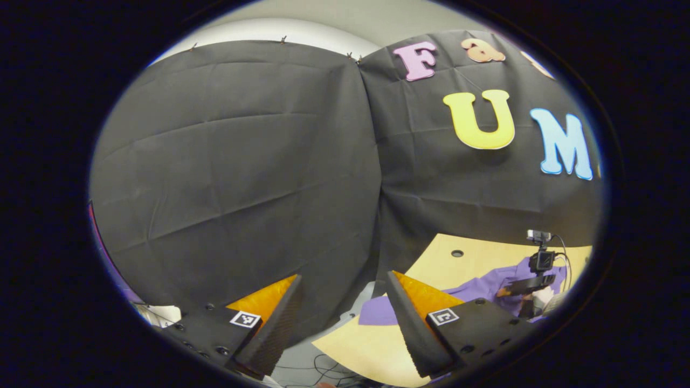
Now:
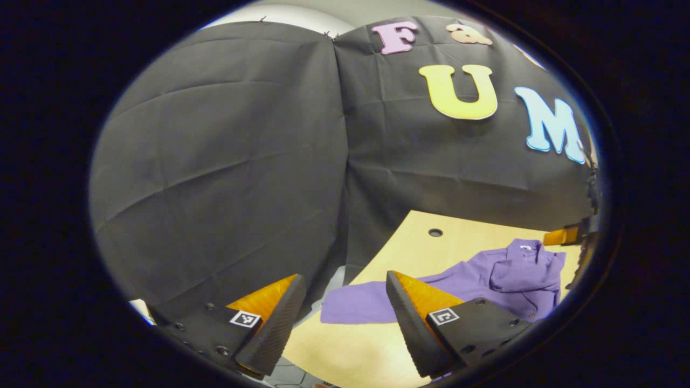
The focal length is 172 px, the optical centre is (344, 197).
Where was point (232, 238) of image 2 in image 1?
[280, 257]
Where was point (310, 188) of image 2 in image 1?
[348, 214]
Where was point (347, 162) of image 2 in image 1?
[381, 189]
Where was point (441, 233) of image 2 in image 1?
[462, 253]
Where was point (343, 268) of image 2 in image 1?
[372, 283]
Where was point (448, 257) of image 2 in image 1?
[466, 274]
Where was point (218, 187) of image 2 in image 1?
[270, 213]
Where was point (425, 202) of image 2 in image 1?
[450, 226]
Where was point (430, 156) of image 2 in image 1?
[455, 184]
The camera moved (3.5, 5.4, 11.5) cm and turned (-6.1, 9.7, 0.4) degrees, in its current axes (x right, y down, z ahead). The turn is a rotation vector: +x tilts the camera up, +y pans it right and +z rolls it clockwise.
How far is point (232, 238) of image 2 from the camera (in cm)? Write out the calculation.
Same point in image 1: (280, 257)
Lens distortion: too large to triangulate
Depth ≈ 53.9 cm
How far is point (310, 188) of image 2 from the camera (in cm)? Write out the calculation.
Same point in image 1: (348, 214)
Lens distortion: small
Without the rotation = (348, 214) rotated by (6.1, -9.7, -0.4) degrees = (319, 196)
Disparity in x = 319 − 310 = 9 px, too small to triangulate
Depth ≈ 86.9 cm
